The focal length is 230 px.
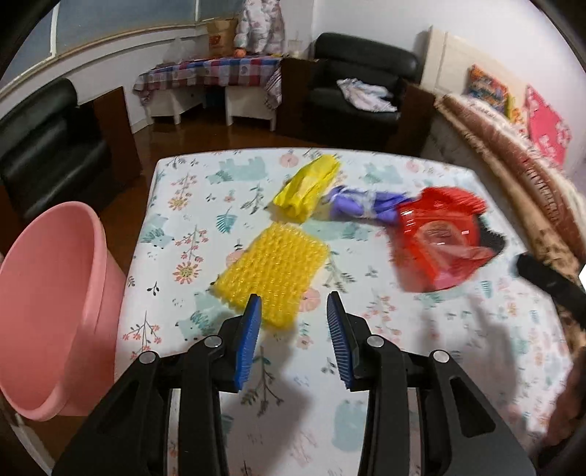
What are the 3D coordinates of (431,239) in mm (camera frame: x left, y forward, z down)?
(-128, 183, -2)

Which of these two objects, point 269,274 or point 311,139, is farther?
point 311,139

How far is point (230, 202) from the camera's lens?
8.51 inches

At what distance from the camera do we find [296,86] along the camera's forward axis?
3.624 ft

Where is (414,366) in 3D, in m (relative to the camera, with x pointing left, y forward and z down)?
(-0.045, 0.066, 0.047)

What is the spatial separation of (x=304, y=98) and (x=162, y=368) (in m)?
1.41

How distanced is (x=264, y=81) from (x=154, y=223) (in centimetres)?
139.3

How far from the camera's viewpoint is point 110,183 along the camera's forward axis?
0.83m

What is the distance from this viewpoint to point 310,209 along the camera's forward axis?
0.652 feet

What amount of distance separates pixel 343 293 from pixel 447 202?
15.6 centimetres

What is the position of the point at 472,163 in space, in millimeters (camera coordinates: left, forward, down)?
(-644, 588, -278)

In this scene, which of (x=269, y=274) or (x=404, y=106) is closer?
(x=269, y=274)

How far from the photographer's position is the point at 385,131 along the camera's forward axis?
3.656 feet

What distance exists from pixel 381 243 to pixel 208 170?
203 millimetres

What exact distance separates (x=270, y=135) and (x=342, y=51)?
90.2 cm

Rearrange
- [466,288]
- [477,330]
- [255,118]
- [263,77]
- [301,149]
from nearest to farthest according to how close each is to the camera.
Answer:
[477,330] → [466,288] → [301,149] → [263,77] → [255,118]

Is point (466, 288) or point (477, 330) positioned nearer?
point (477, 330)

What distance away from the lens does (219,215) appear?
20.4cm

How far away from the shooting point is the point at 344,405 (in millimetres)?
112

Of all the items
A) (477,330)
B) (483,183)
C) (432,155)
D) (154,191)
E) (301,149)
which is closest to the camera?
(477,330)

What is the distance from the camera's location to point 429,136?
1.03m

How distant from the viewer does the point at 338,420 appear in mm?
105

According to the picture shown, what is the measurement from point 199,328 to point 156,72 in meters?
2.04
